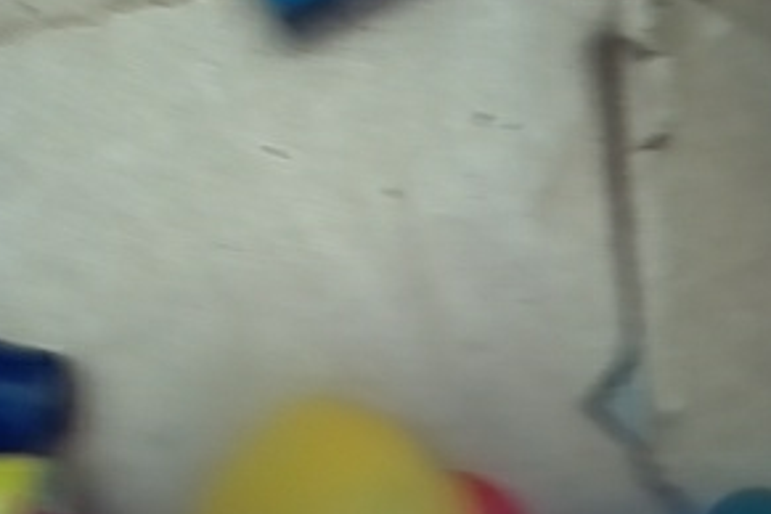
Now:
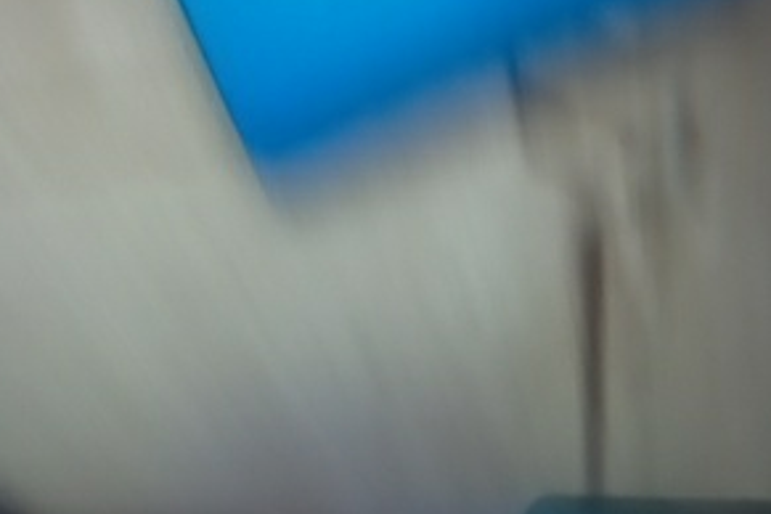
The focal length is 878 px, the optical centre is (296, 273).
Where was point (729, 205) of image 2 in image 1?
[743, 42]
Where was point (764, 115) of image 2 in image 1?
out of view
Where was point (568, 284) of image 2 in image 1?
[601, 134]
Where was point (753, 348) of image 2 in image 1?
out of view
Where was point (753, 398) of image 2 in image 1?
out of view
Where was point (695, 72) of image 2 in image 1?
out of view
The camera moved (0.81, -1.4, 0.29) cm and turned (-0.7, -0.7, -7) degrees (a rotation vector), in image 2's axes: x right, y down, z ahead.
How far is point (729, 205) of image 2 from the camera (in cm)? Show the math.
In image 1: (743, 42)
Lens distortion: too large to triangulate
Depth ~ 9.7 cm
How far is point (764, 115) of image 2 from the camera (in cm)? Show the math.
In image 1: out of view, so can't triangulate
Depth ~ 9.7 cm
